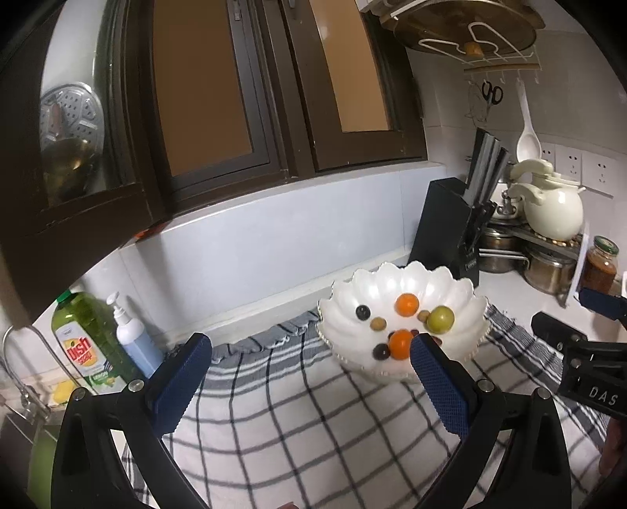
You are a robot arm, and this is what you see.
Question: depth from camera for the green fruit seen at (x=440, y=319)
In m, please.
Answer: 0.342 m.

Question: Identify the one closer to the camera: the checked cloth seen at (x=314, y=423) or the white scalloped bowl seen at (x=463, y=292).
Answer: The checked cloth.

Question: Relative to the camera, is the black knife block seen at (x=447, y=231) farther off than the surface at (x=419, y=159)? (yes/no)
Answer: No.

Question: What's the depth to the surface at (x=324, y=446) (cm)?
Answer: 23.8 cm.

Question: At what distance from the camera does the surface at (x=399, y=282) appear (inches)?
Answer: 18.4 in.

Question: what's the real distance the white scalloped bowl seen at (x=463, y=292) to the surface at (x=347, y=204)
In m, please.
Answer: 0.283 m.

